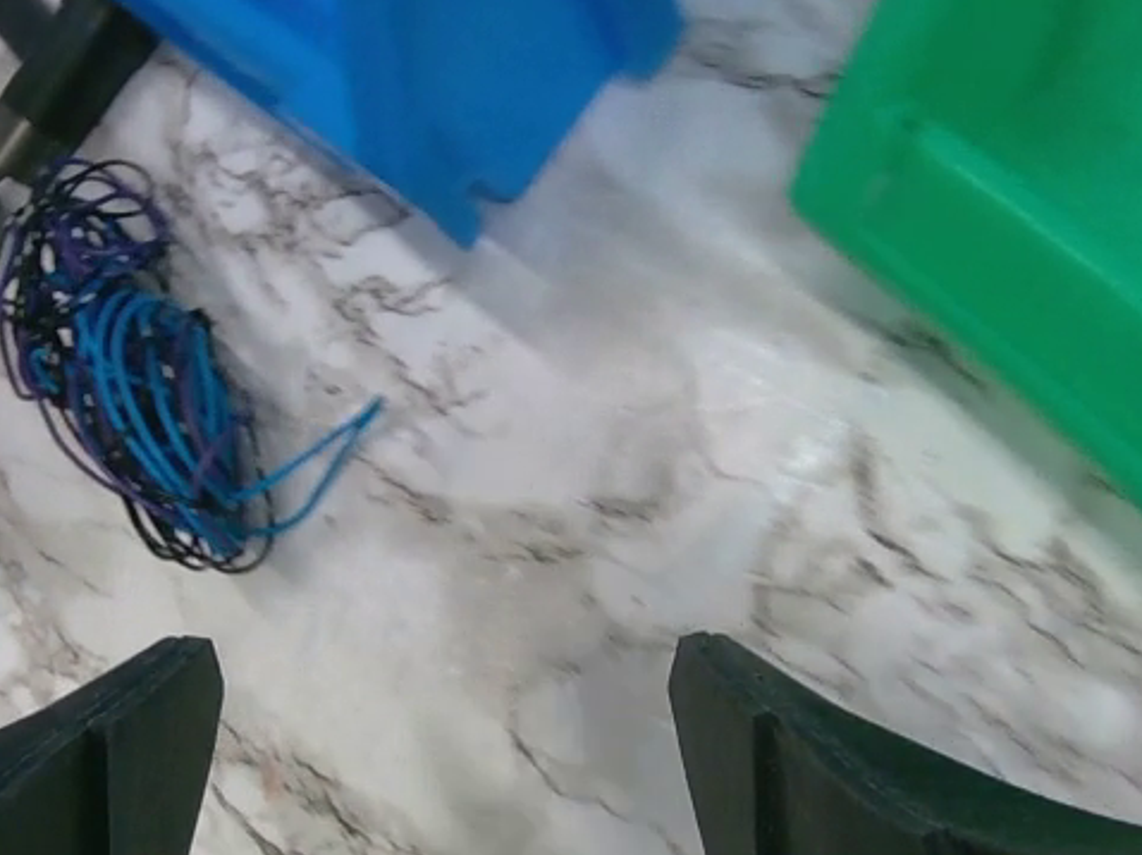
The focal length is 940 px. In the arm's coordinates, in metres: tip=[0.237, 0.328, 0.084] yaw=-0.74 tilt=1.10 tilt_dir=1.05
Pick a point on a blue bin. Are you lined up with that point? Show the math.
Blue bin: at (440, 72)
Going straight down, the gripper lands at: (575, 670)
Offset right in the image ~ -0.004 m
Offset up in the image ~ 0.110 m
Image right, in the arm's axes = (cos(yaw), sin(yaw)) = (cos(-0.74), sin(-0.74)) = (0.738, -0.674)
Image up, in the arm's axes = (-sin(yaw), cos(yaw)) = (0.674, 0.738)
Move = offset right * image right + offset up * image up = -0.004 * (0.738, -0.674) + 0.110 * (0.674, 0.738) = (0.071, 0.084) m
Target = tip + move = (0.237, 0.328) + (0.071, 0.084) = (0.308, 0.412) m
Length of the move = sqrt(0.071**2 + 0.084**2) = 0.110 m
Lined up (within 0.02 m)? 0.110 >= 0.02, so no
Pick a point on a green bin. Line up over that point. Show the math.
Green bin: at (1109, 187)
Going straight down, the gripper lands at: (575, 670)
Offset right in the image ~ 0.113 m
Offset up in the image ~ 0.090 m
Image right, in the arm's axes = (cos(yaw), sin(yaw)) = (cos(-0.74), sin(-0.74)) = (0.738, -0.674)
Image up, in the arm's axes = (-sin(yaw), cos(yaw)) = (0.674, 0.738)
Move = offset right * image right + offset up * image up = 0.113 * (0.738, -0.674) + 0.090 * (0.674, 0.738) = (0.144, -0.010) m
Target = tip + move = (0.237, 0.328) + (0.144, -0.010) = (0.381, 0.318) m
Length of the move = sqrt(0.144**2 + (-0.010)**2) = 0.144 m
Already lined up (within 0.02 m)? 0.144 >= 0.02, so no
